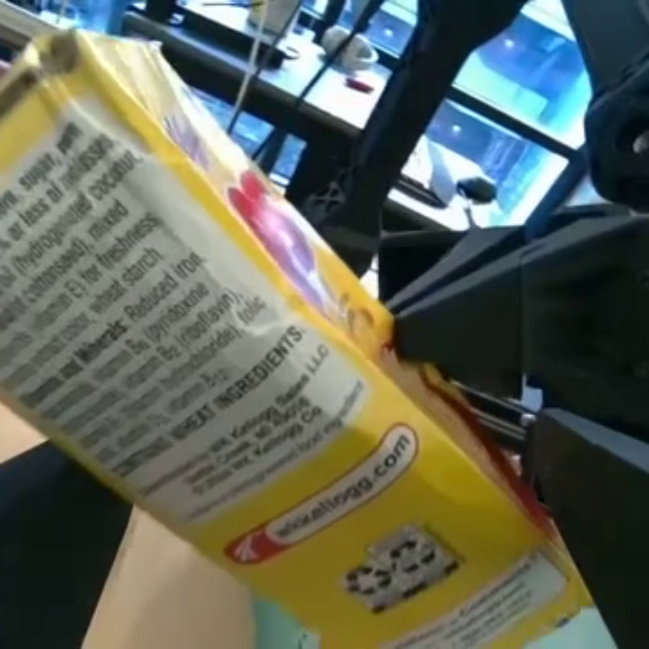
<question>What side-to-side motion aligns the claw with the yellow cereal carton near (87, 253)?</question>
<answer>Left by 33 mm</answer>
